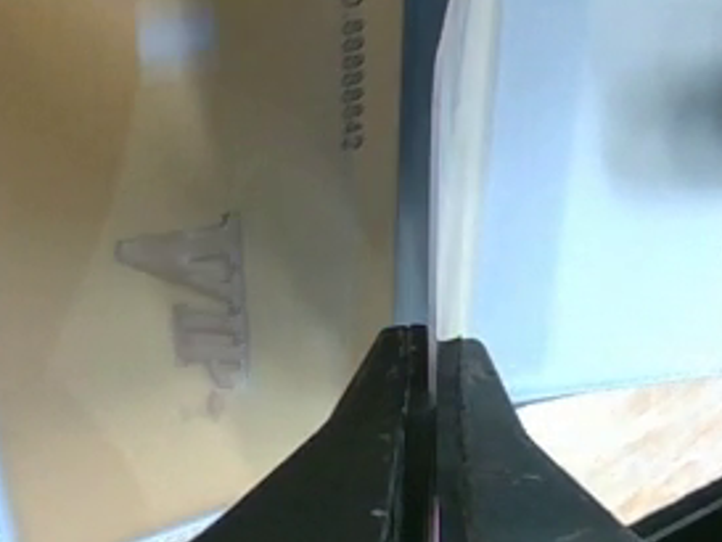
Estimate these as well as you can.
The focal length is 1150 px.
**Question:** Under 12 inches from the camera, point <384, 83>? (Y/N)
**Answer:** Y.

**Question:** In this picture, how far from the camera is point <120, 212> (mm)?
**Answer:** It's roughly 148 millimetres from the lens.

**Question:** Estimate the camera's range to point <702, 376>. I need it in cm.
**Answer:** Looks like 21.2 centimetres.

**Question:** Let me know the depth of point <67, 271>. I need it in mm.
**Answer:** Around 150 millimetres.

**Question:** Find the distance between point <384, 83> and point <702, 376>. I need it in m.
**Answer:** Best guess: 0.098 metres.

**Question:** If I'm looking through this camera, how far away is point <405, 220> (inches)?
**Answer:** Point <405, 220> sits about 6.5 inches away.

